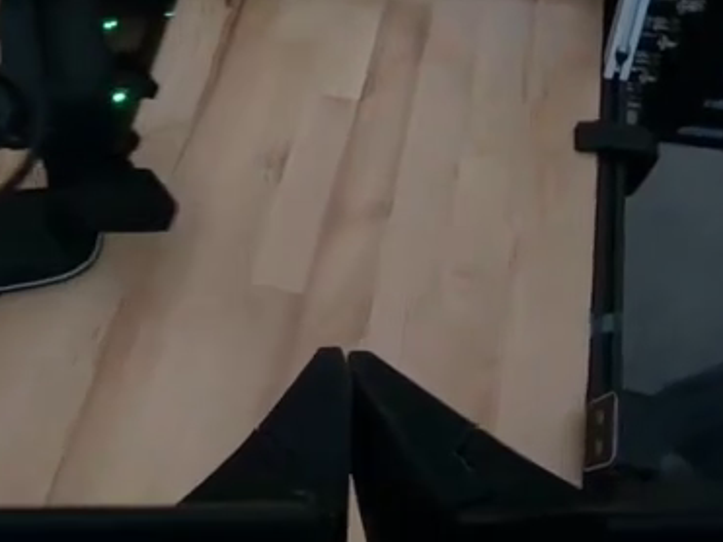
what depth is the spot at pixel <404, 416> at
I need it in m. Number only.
0.079
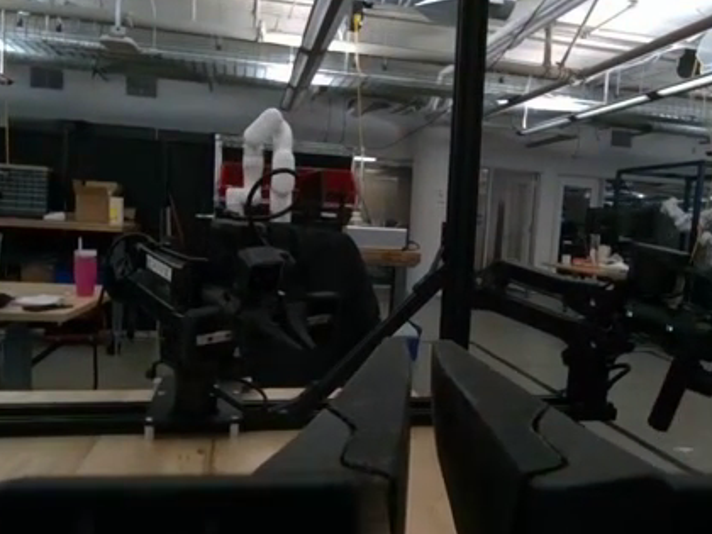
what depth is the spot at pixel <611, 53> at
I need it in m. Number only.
4.488
